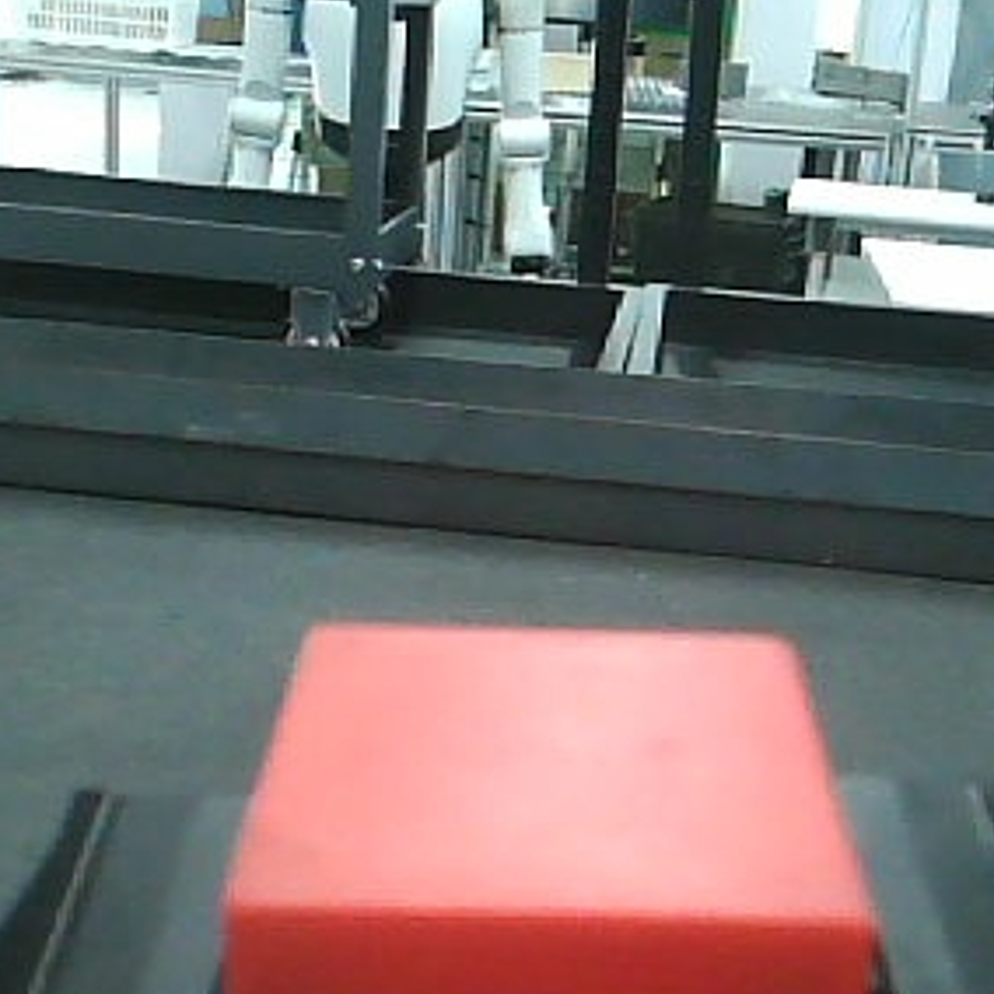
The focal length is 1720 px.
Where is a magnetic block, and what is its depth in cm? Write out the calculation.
Location: (558, 943)
Endpoints: (225, 976), (869, 976)
Apparent size = 869 − 225 = 644 px
Real size ≈ 3.1 cm
Distance from the camera = focal length × real size ÷ apparent size = 1720 × 3.1 ÷ 644 = 8.3 cm
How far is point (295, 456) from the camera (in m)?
1.017
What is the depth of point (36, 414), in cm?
102.0
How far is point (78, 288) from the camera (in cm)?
181.4
